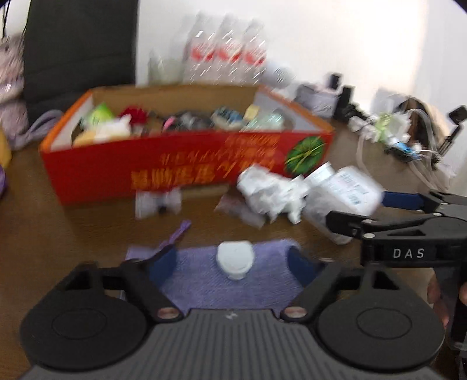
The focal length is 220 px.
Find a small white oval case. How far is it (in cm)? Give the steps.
Position in the image: (235, 259)
Edges: (235, 241), (235, 280)
Span in pixels = 280 - 241 = 39 px
True span ≈ 3.0 cm
Distance = focal length · true span / span in pixels = 220 · 3.0 / 39 = 16.9 cm
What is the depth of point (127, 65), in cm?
31.6
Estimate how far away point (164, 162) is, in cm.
18.9
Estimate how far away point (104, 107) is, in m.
0.29
